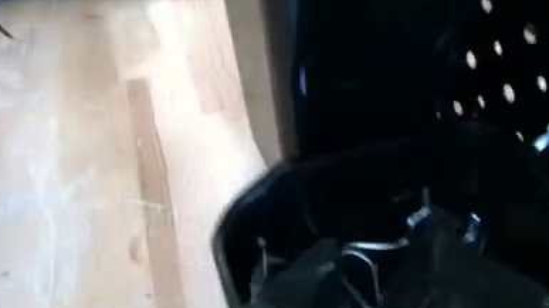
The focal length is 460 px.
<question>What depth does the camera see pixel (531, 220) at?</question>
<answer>Approximately 0.158 meters.</answer>
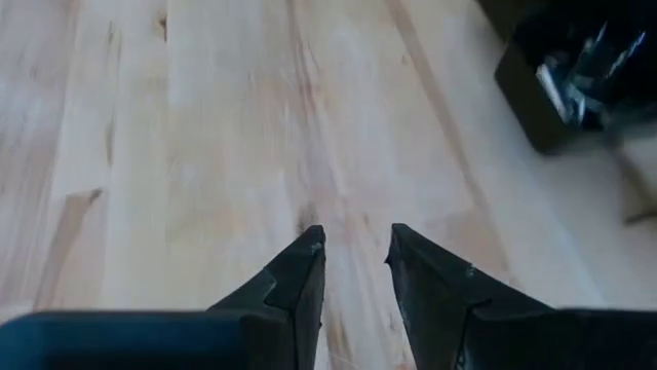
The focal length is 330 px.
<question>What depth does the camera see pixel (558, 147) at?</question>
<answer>Approximately 0.229 meters.</answer>
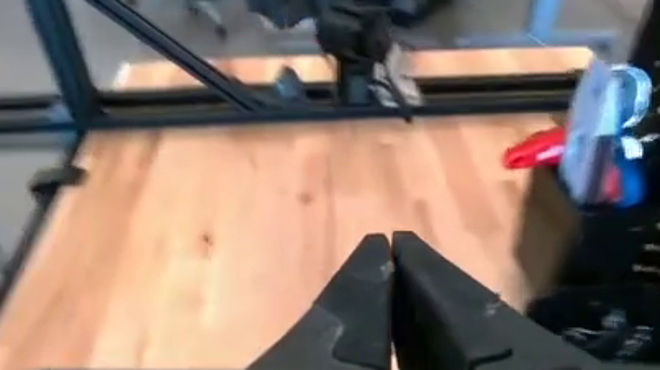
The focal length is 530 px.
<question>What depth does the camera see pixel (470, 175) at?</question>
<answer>Approximately 0.620 meters.</answer>
